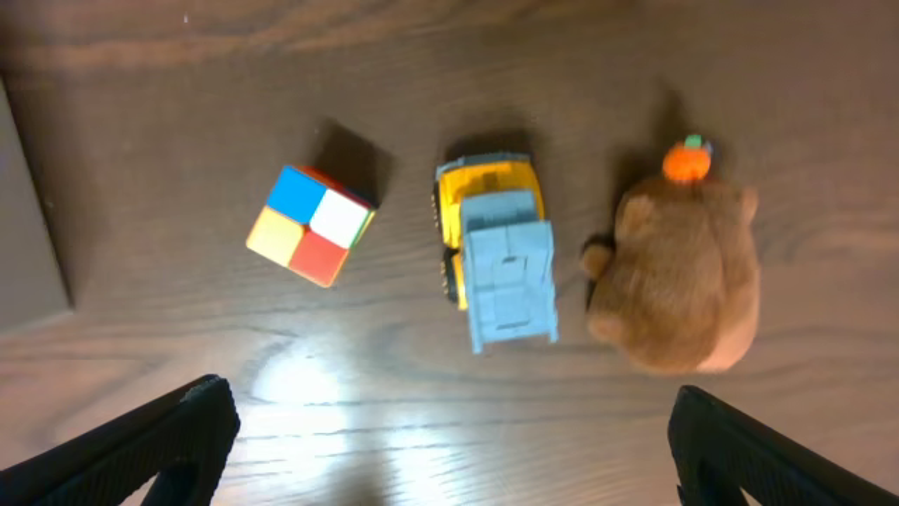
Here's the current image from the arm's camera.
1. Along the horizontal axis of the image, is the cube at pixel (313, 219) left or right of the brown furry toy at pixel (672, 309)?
left
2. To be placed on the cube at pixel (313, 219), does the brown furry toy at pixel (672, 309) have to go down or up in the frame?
up
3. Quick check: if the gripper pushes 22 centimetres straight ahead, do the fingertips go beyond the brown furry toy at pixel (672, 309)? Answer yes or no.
Yes
